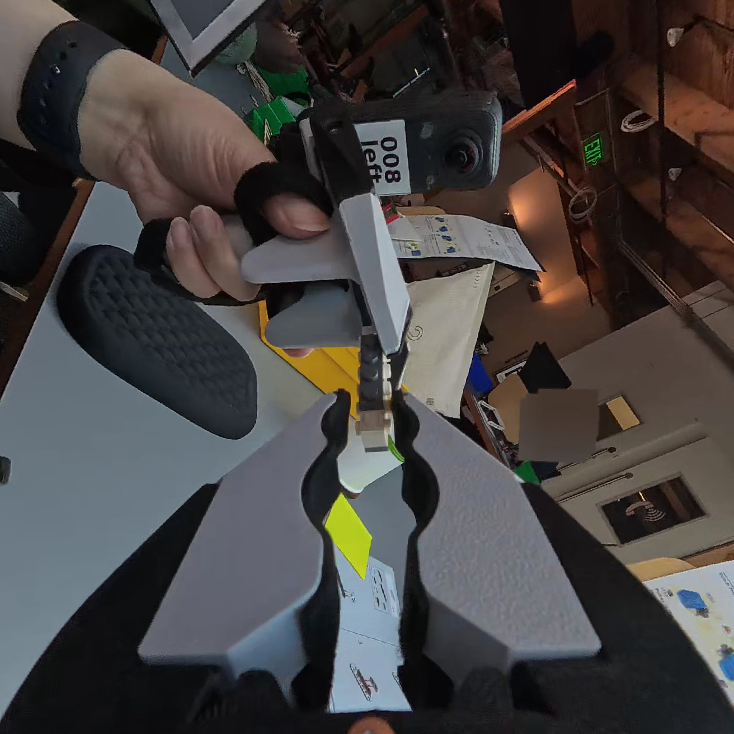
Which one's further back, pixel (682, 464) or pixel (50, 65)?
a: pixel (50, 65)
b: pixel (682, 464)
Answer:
b
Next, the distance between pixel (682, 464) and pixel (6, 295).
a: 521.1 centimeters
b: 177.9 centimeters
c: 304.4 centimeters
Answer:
a
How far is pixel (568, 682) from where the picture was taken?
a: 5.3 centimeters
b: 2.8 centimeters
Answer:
a
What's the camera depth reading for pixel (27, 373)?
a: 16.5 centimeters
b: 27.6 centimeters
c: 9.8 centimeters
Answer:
b
